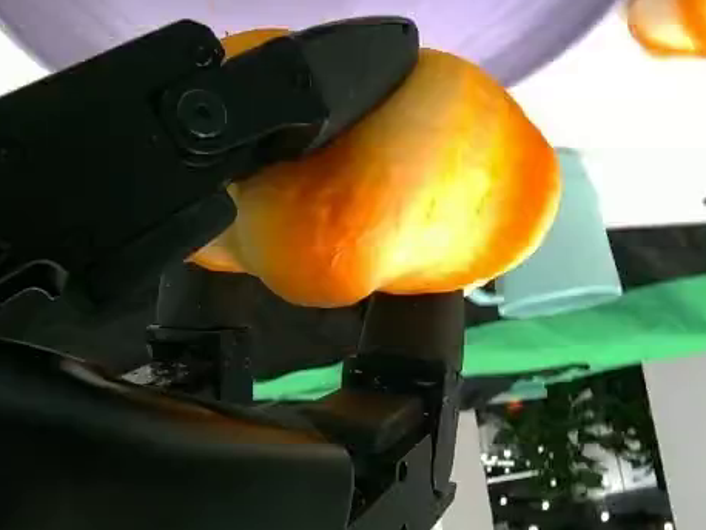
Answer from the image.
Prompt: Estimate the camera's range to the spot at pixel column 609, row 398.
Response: about 364.5 centimeters

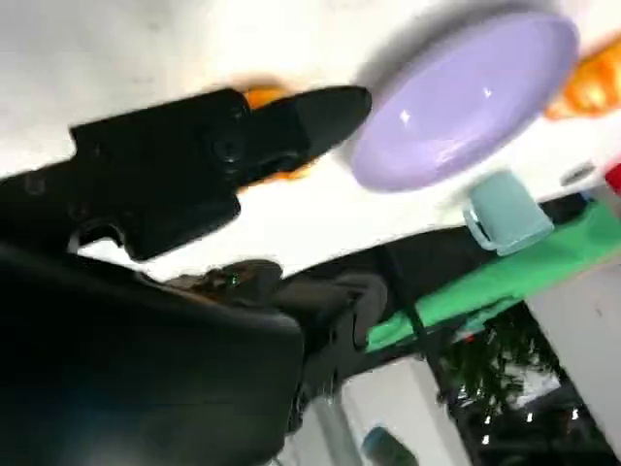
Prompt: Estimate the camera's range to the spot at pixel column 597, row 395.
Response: about 226.0 centimeters

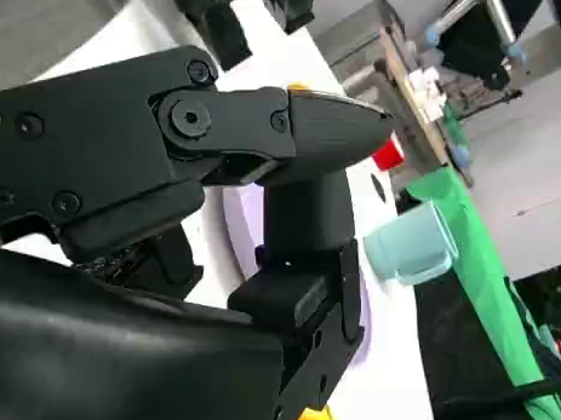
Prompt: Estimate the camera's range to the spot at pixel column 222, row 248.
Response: about 30.6 centimeters

